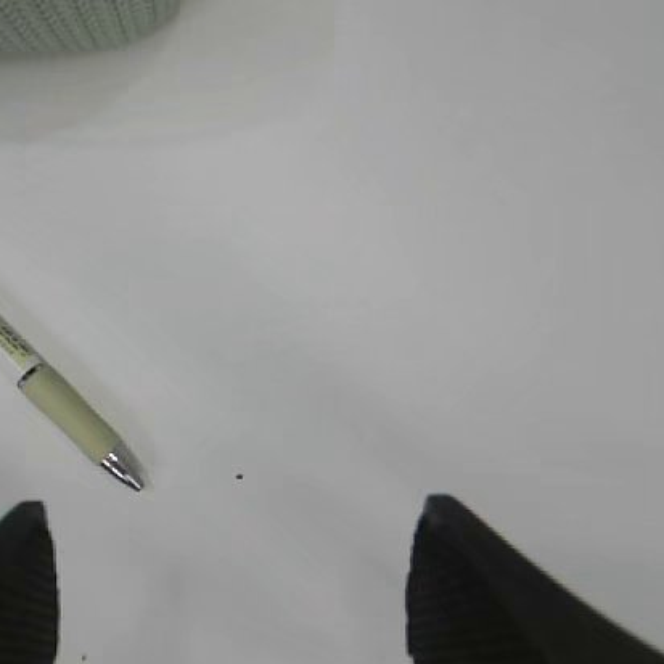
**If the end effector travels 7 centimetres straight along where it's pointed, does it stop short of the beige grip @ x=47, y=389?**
Yes.

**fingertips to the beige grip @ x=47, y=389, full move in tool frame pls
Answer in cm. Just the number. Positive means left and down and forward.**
5.8, 4.7, 13.9

